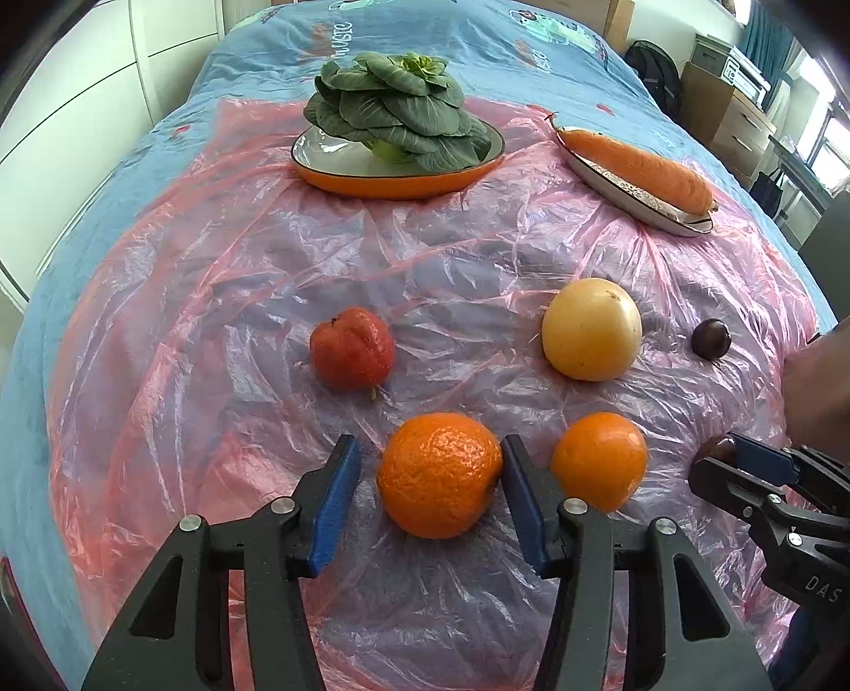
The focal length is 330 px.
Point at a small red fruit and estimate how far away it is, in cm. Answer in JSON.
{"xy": [352, 348], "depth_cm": 11.8}
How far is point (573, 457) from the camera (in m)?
0.105
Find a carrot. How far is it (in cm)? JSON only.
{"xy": [668, 180], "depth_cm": 21.0}
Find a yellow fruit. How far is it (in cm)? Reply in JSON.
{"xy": [591, 322], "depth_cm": 12.7}
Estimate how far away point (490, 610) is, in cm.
9.1
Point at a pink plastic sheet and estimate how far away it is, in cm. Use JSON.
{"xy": [187, 397], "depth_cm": 11.0}
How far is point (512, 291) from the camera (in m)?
0.155
